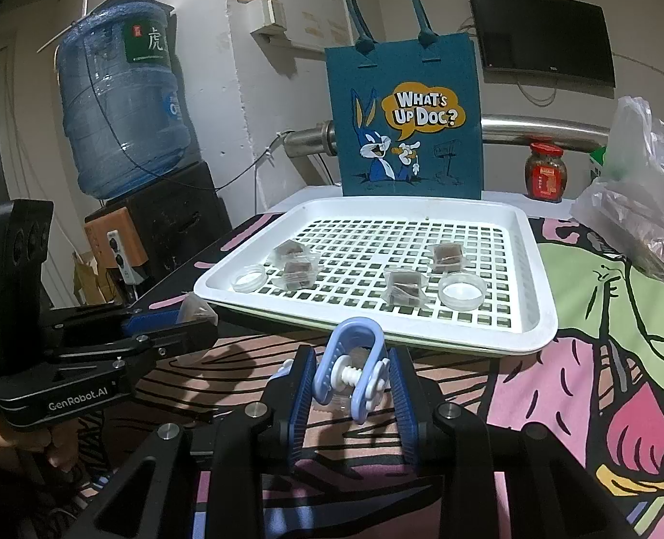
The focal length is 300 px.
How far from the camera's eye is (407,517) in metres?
0.104

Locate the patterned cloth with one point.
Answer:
[613,340]

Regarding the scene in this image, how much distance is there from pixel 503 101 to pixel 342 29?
2.992 feet

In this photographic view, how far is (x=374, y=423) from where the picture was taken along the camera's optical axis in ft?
0.525

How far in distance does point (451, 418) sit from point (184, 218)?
0.568m

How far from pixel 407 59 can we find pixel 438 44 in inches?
2.40

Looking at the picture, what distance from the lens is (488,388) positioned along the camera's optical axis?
161 mm

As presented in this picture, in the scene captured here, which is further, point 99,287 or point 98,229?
point 99,287

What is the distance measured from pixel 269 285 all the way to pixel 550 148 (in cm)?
50.5

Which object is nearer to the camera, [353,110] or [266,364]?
[266,364]

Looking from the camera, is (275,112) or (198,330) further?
(275,112)

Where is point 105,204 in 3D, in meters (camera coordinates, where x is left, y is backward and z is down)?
(0.445, -0.443, -0.128)

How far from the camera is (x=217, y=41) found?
44.3cm

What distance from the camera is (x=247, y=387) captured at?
201 mm

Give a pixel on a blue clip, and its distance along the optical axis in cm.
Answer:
(351, 369), 11.3 cm

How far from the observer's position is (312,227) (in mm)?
418

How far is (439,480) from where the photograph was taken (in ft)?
0.388

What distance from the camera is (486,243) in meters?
0.298

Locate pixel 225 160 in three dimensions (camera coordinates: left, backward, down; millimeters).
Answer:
(236, -592, -239)
